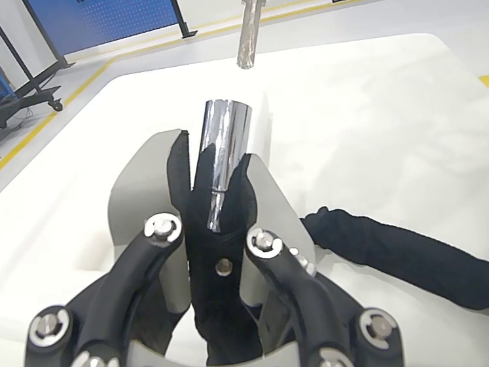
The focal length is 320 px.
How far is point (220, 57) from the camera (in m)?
2.38
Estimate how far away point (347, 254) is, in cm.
22.2
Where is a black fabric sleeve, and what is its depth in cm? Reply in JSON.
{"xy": [470, 283], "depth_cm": 17.6}
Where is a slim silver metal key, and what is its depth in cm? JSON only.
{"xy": [249, 27], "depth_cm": 13.7}
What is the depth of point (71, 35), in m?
3.41
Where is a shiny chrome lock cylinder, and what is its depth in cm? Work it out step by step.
Location: (224, 154)
Edges: (212, 231), (230, 99)
Span in the image = √((230 − 212)² + (231 − 99)²) = 133 px
Real span ≈ 4.9 cm
Depth = focal length × real span ÷ span in the image = 320 × 4.9 ÷ 133 = 11.8 cm
